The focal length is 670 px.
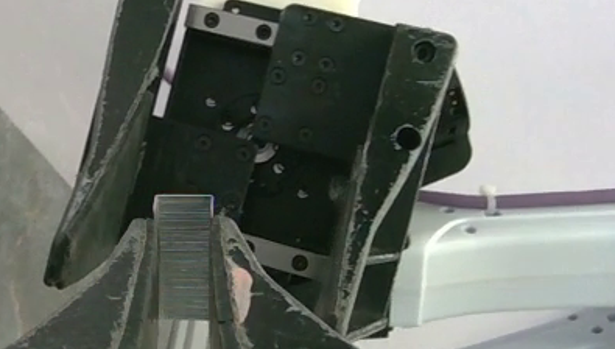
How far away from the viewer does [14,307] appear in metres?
0.46

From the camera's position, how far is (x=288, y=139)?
0.24m

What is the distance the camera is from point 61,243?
0.16 metres

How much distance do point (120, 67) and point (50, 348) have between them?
5.89 inches

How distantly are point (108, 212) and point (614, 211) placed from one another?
0.29 meters

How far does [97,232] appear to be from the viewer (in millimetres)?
181

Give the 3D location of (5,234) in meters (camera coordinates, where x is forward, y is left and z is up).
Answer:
(0.497, 0.235, -0.047)

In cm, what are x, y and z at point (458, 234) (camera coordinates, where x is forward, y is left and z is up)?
(36.0, -7.5, -3.0)

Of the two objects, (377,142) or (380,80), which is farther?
(380,80)

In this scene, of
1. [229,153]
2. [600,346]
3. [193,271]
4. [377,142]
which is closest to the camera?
[193,271]

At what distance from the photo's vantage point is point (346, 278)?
186mm

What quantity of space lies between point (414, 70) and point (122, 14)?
0.326 ft

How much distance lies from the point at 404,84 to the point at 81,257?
11.5 cm

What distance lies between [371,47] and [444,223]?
0.490 feet

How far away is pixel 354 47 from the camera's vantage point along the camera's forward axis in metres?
0.24

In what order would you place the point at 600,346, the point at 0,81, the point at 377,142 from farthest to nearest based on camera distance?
1. the point at 0,81
2. the point at 600,346
3. the point at 377,142

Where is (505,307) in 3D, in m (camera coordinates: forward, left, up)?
(0.377, -0.101, -0.069)

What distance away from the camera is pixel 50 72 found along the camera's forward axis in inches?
25.36

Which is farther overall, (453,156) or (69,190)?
(69,190)

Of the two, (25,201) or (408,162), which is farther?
(25,201)

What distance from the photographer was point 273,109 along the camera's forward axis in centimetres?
23.9

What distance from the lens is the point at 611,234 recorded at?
36.9cm

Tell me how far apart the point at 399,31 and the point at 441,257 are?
0.519 ft
